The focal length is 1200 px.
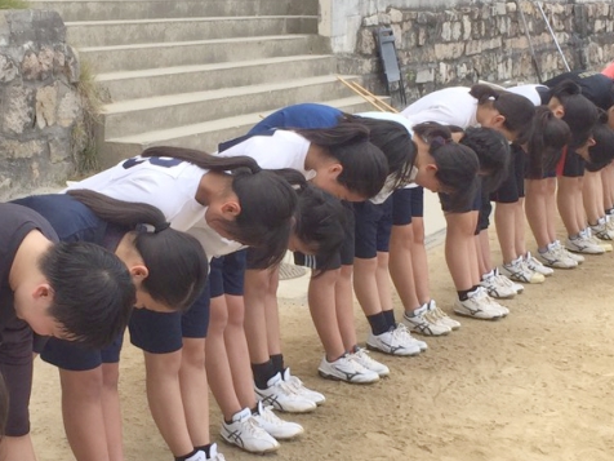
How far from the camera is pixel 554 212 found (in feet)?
22.9

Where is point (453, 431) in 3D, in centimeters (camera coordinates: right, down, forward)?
(51, 70, 420)

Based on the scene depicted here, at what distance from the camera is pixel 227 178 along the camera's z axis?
10.7 ft

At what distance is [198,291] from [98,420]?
0.60 meters

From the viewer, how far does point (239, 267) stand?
3.84m

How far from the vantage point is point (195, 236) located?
11.3ft

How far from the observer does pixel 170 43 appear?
8447 mm

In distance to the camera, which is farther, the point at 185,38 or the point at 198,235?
the point at 185,38

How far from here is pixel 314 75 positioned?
9.55 m

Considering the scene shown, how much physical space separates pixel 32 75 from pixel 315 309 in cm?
213

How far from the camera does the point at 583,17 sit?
15.4 metres

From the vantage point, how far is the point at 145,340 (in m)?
3.41

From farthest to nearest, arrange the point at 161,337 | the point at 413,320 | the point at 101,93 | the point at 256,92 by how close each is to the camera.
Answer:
the point at 256,92, the point at 101,93, the point at 413,320, the point at 161,337

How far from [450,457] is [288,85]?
5205 mm

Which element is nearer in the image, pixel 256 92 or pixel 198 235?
pixel 198 235

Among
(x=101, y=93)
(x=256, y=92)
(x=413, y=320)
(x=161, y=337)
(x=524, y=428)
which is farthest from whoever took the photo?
(x=256, y=92)

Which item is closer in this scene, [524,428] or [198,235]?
[198,235]

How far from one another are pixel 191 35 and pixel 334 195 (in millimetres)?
5139

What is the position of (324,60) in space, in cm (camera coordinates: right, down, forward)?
(13, -135, 966)

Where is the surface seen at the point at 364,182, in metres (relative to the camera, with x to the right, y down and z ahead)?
(0.18, -0.15, 3.90)

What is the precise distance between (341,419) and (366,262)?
2.66ft

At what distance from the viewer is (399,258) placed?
5.28 metres

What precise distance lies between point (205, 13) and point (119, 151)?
10.8ft
